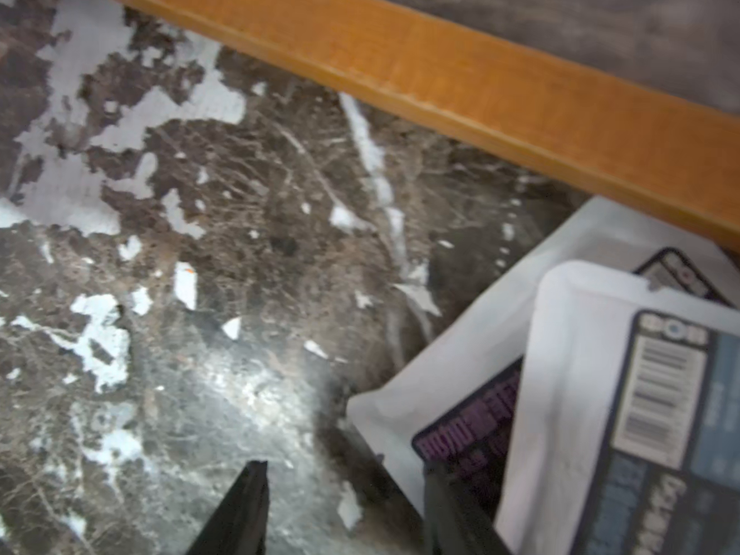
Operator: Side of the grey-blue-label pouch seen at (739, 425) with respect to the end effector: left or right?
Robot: right
